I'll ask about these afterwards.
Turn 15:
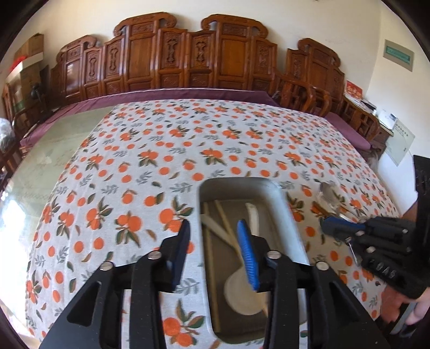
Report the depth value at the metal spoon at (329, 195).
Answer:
The metal spoon at (329, 195) lies at roughly 0.298 meters from the camera.
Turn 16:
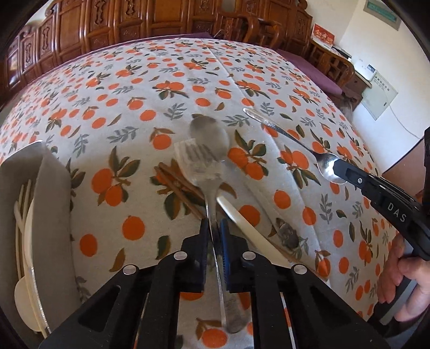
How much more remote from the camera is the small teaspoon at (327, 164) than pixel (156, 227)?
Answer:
Taking pixel (156, 227) as the reference, the small teaspoon at (327, 164) is farther away by 0.026 meters.
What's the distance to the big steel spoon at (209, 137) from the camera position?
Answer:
The estimated depth of the big steel spoon at (209, 137) from the camera is 0.164 meters.
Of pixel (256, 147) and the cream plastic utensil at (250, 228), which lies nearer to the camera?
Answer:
Checking pixel (256, 147) against the cream plastic utensil at (250, 228), the one with less depth is the cream plastic utensil at (250, 228).
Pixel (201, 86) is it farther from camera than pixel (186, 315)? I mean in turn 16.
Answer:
Yes.
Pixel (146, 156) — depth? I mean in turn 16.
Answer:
The z-distance from the camera to pixel (146, 156) is 0.157 meters.
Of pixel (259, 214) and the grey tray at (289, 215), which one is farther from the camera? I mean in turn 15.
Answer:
Measured from the camera, the farther of the grey tray at (289, 215) and pixel (259, 214) is pixel (259, 214).
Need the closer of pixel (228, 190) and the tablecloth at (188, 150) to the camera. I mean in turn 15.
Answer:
Between pixel (228, 190) and the tablecloth at (188, 150), the one that comes first in depth is pixel (228, 190).
